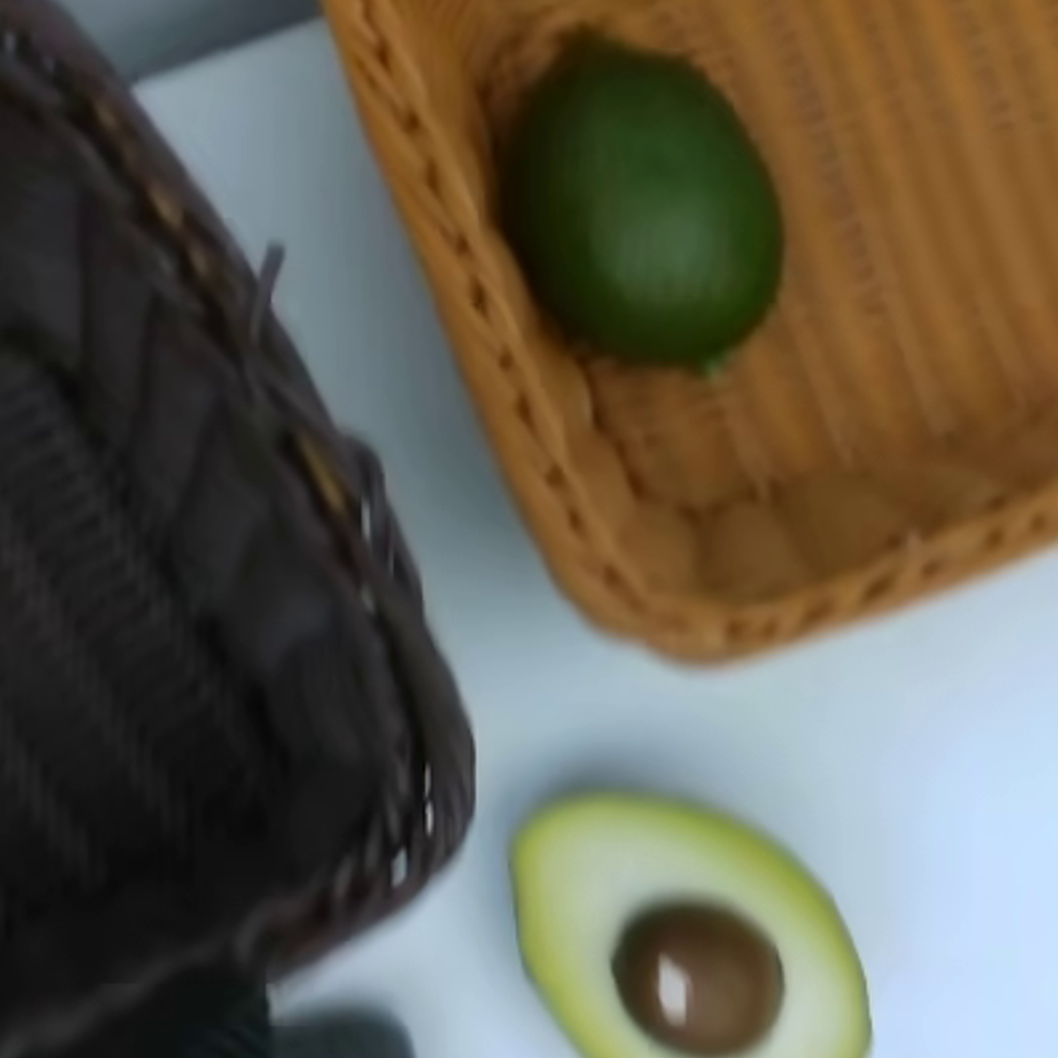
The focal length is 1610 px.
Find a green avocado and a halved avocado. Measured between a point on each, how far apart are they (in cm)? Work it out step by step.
Green avocado: pixel (644, 206), depth ≈ 34.2 cm
Halved avocado: pixel (692, 958), depth ≈ 35.4 cm
Difference in the image plane ≈ 16.2 cm
Depth difference = 35.4 − 34.2 = 1.2 cm
Straight-line distance = √(difference in the image plane² + depth difference²) = √(16.2² + 1.2²) = 16.2 cm
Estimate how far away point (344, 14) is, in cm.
29.4
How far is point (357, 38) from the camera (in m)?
0.294
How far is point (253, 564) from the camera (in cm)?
32.4
